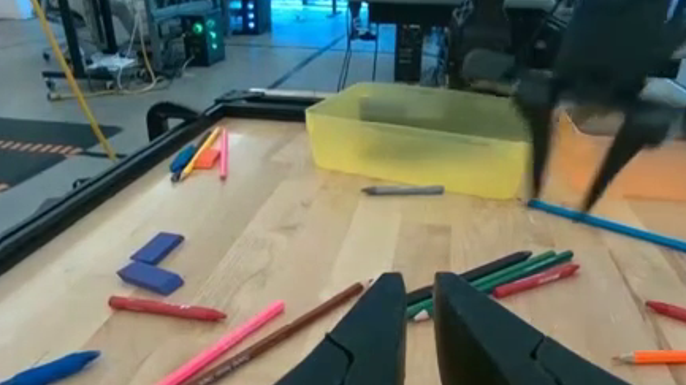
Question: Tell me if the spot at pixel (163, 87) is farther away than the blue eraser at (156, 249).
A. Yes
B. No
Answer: A. Yes

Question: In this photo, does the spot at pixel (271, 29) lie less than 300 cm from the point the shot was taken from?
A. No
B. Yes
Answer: A. No

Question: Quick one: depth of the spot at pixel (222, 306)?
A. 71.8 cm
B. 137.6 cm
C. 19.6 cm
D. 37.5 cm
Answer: D. 37.5 cm

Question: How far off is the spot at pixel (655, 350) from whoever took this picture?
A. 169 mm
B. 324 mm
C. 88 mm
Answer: B. 324 mm

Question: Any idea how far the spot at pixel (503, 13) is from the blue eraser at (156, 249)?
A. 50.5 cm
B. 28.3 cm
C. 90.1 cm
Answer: A. 50.5 cm

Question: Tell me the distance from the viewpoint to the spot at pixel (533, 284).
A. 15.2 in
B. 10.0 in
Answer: A. 15.2 in

